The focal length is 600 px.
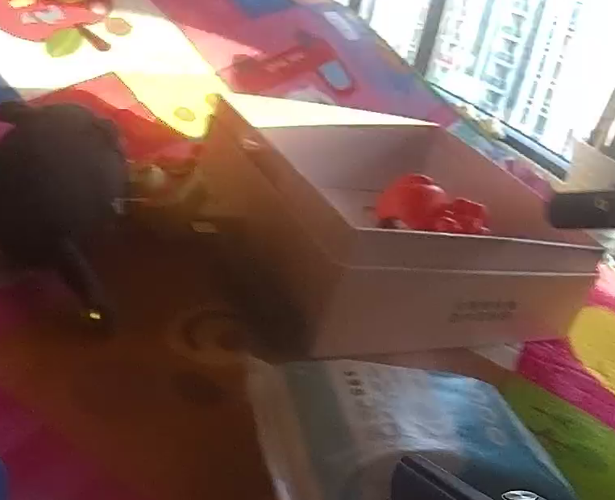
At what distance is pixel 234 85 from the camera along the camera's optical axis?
57.4 centimetres

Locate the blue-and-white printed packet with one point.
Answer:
(388, 434)

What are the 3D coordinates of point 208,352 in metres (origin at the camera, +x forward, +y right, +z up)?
(0.265, -0.044, -0.046)

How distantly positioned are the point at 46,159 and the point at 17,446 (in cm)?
13.7

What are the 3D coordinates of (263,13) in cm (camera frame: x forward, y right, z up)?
(64.9, -4.1, 26.9)

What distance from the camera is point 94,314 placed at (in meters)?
0.255

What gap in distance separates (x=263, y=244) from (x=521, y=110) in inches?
113.51

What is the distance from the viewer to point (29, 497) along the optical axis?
0.562 ft

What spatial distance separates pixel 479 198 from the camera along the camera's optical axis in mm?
444

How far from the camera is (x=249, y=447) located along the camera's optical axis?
0.731 ft

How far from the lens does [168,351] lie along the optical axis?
0.844 feet

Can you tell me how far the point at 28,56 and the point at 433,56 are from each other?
9.579ft

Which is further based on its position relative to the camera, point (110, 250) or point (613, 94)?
point (613, 94)

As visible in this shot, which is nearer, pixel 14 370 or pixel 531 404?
pixel 14 370

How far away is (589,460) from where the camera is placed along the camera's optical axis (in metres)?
0.273

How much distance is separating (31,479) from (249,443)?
8.5 centimetres

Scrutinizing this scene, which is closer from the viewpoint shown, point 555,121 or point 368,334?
point 368,334

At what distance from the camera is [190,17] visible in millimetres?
584

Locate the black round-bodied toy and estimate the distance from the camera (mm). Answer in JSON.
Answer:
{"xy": [51, 184], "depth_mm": 263}
